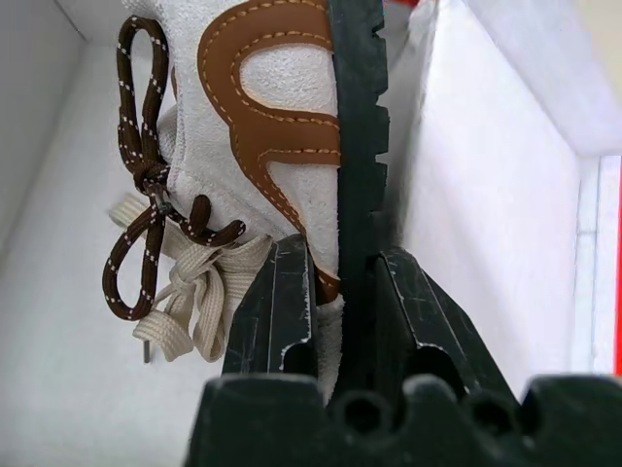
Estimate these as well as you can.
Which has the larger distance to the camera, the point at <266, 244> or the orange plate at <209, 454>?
This photo doesn't show any orange plate.

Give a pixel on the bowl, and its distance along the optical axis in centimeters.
I don't see a bowl.

